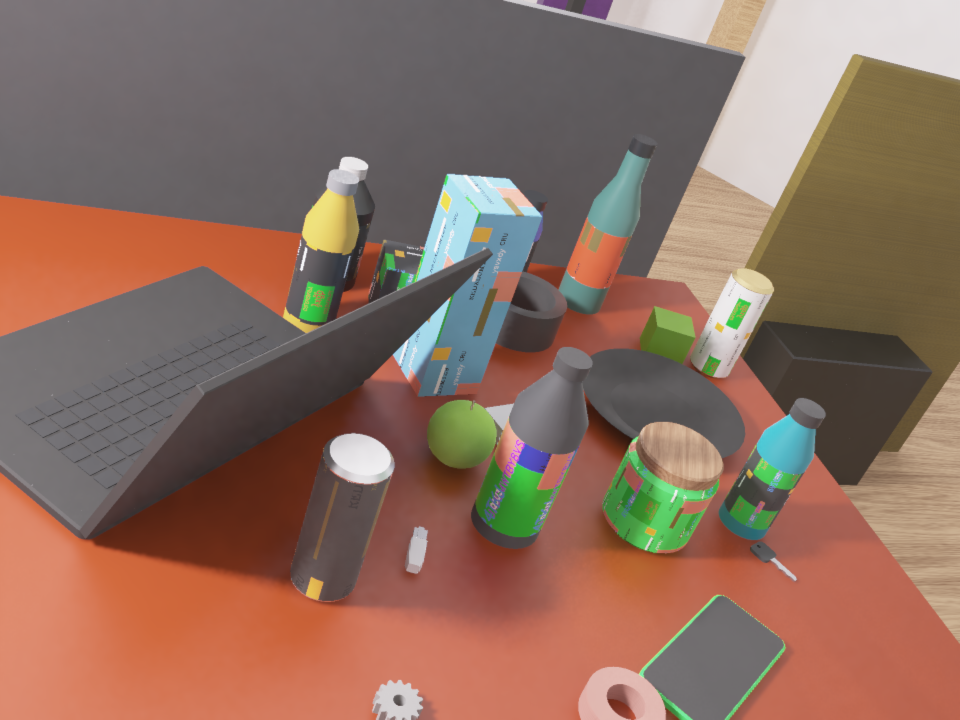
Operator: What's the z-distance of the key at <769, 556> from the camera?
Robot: The depth is 99.6 cm.
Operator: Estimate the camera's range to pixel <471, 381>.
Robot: Pixel <471, 381> sits about 106.3 cm away.
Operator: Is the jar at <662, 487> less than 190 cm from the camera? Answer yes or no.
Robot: Yes.
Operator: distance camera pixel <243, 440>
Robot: Close to 85.4 cm.
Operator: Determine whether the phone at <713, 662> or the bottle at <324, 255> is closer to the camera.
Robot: The phone is the nearer one.
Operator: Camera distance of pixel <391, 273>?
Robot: Looks like 108.7 cm.
